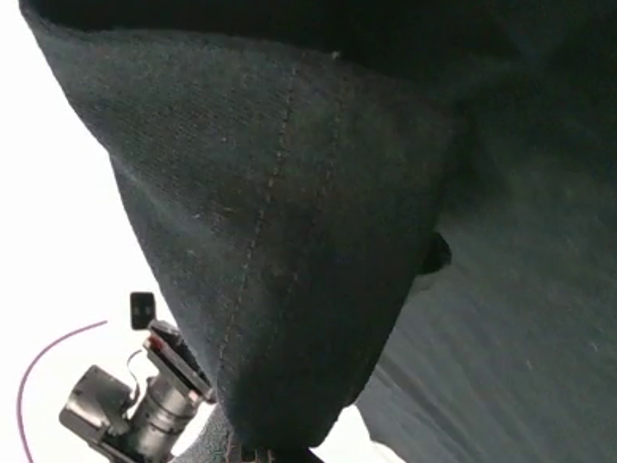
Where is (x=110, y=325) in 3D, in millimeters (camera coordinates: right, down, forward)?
(-280, 134, 850)

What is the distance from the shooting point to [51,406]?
2.764 ft

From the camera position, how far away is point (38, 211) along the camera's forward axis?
815 millimetres

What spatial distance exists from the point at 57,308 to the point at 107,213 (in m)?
0.15

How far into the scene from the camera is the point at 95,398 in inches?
24.24

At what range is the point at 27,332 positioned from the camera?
824mm

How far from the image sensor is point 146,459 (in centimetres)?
61.0

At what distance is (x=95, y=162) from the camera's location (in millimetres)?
828

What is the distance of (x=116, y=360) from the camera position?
85.8cm

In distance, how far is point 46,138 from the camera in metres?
0.81

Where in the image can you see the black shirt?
[265,225]

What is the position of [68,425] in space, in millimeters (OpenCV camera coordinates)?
(-247, 200, 607)

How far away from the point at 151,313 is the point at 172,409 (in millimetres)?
103
